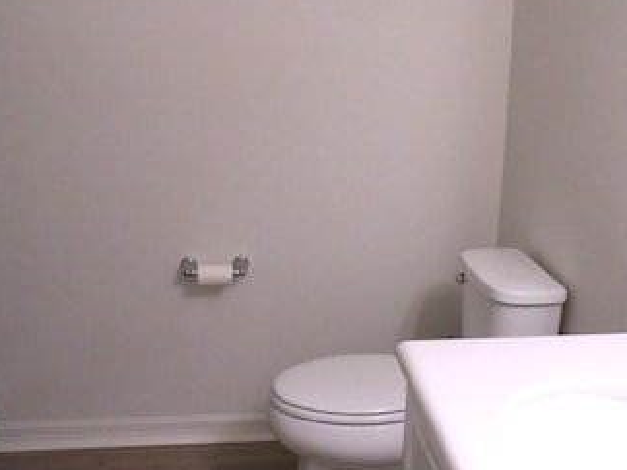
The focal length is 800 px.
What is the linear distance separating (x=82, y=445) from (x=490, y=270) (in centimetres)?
148

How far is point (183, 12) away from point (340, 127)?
1.92ft

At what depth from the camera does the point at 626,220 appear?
1756 mm

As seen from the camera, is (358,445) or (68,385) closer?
(358,445)

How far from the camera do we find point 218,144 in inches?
98.4

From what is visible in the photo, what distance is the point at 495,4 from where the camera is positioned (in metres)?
2.44

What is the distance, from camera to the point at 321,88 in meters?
2.47

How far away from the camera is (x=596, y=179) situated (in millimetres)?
1890

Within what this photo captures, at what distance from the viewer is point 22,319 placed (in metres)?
2.60

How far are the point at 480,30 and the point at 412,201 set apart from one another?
1.91ft

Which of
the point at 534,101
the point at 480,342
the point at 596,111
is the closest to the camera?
the point at 480,342

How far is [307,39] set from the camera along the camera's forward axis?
2.43 metres

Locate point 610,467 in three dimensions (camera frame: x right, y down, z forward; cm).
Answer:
(49, 38, 131)

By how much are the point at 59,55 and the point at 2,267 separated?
68 cm

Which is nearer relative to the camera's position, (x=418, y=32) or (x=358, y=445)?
(x=358, y=445)

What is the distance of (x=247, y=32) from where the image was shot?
7.92 feet

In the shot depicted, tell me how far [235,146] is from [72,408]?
101 cm

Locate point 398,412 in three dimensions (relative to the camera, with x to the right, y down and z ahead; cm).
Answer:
(22, 45, 207)

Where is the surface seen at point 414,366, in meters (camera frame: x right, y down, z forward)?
(0.17, 0.22, 1.39)

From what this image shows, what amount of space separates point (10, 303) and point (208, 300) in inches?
23.9

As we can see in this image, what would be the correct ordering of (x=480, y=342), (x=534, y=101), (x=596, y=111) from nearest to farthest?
(x=480, y=342), (x=596, y=111), (x=534, y=101)

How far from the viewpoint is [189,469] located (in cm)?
260
